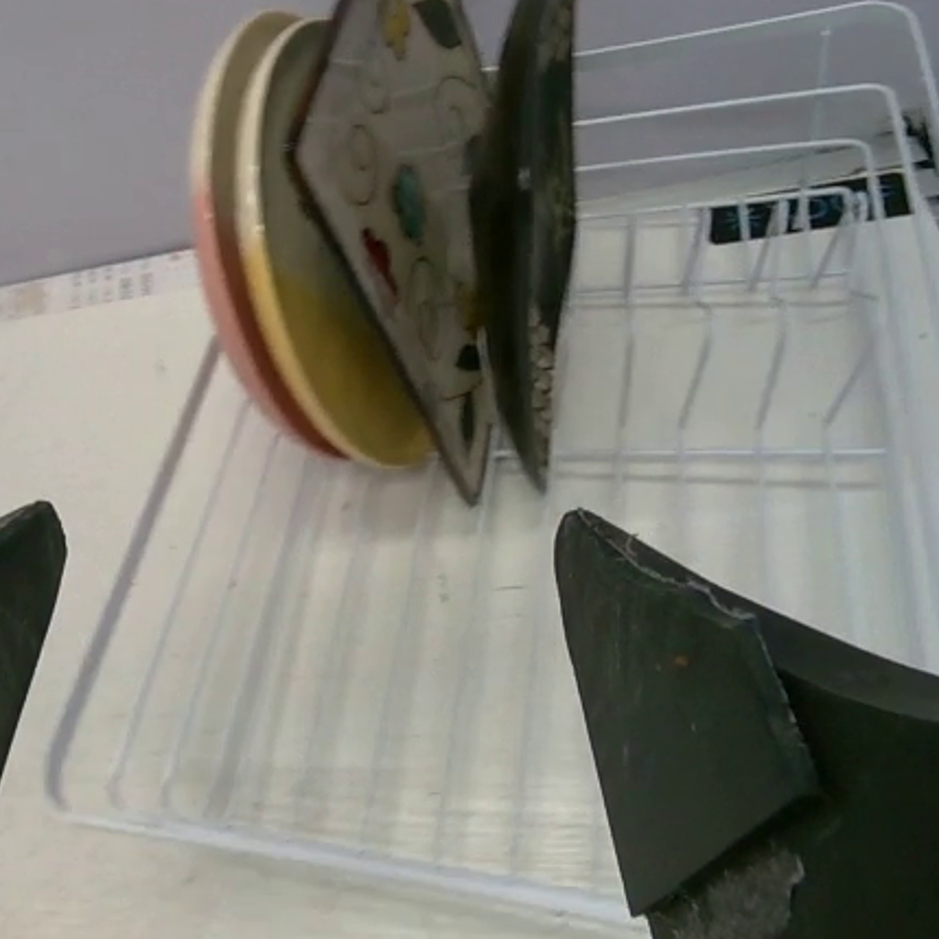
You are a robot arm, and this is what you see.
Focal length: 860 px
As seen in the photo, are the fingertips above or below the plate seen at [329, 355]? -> Below.
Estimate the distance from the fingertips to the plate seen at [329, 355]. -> Roughly 20.8 cm.
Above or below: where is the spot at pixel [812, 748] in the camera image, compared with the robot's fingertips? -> Below.
